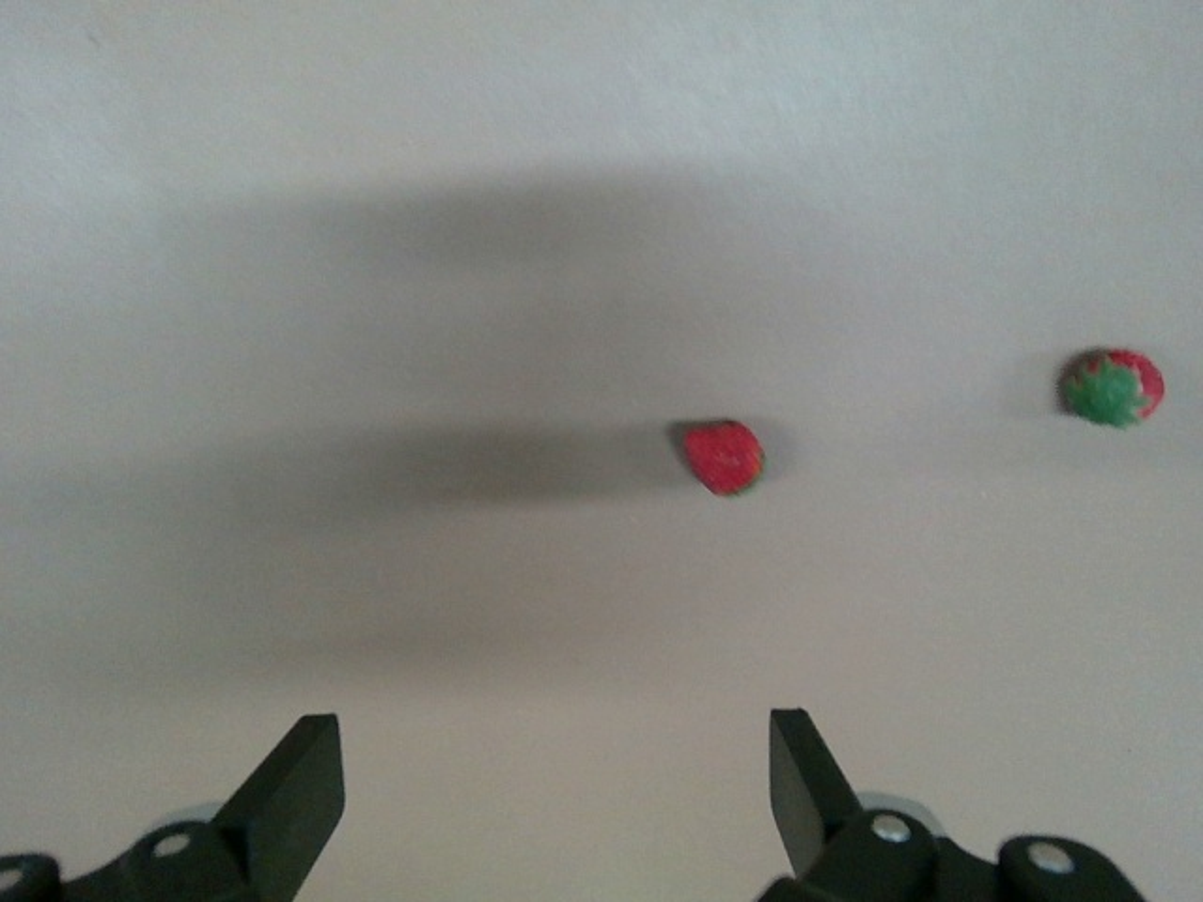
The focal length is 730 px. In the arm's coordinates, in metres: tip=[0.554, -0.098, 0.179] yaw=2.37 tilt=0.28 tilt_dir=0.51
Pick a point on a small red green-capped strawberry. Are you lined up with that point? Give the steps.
Small red green-capped strawberry: at (1113, 386)
Going straight down, the gripper lands at: (611, 430)
Gap right in the picture ≈ 0.208 m
Gap up in the picture ≈ 0.030 m
Picture right, in the arm's axes = (cos(yaw), sin(yaw)) = (cos(2.37), sin(2.37)) = (-0.717, 0.697)
Picture up, in the arm's axes = (-sin(yaw), cos(yaw)) = (-0.697, -0.717)
Move = gap right * picture right + gap up * picture up = 0.208 * (-0.717, 0.697) + 0.030 * (-0.697, -0.717) = (-0.170, 0.123) m
Goal = tip + move = (0.554, -0.098) + (-0.170, 0.123) = (0.384, 0.025) m
Distance to move = sqrt((-0.170)^2 + 0.123^2) = 0.210 m
Lined up (within 0.02 m)? 0.210 >= 0.02, so no
